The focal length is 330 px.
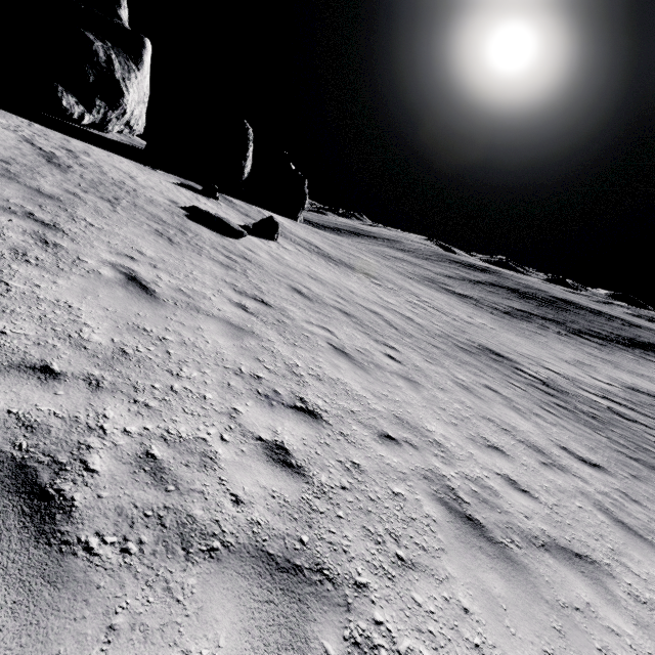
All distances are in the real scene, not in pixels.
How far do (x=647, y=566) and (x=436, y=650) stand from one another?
189 inches

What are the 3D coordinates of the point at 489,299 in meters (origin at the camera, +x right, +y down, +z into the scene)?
(20.03, -3.48, 40.44)

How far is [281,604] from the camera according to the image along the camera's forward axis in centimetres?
216

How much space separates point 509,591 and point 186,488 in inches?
128

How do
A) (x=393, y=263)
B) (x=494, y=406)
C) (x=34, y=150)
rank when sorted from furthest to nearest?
(x=393, y=263) > (x=34, y=150) > (x=494, y=406)

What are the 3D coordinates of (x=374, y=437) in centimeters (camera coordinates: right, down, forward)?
(66, 157, 466)

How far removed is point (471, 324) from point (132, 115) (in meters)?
24.4

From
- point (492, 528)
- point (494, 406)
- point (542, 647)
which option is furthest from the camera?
point (494, 406)

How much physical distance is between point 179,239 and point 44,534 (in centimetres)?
878

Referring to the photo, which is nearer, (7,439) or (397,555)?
(7,439)

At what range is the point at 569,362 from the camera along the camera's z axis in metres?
22.9

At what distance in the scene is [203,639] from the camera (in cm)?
182

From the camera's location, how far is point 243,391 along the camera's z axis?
4.16m

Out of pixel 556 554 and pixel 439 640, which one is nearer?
pixel 439 640

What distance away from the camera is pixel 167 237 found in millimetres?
8992

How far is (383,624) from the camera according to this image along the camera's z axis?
2.35 m

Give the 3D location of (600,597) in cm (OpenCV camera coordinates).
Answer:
(312, 308, 375)

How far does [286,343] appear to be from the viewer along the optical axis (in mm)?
6266

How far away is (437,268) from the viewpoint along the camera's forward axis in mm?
53625

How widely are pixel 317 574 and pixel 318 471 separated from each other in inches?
42.5

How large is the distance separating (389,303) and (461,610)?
16318mm

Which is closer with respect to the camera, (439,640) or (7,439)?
(7,439)

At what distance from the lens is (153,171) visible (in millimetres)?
21016
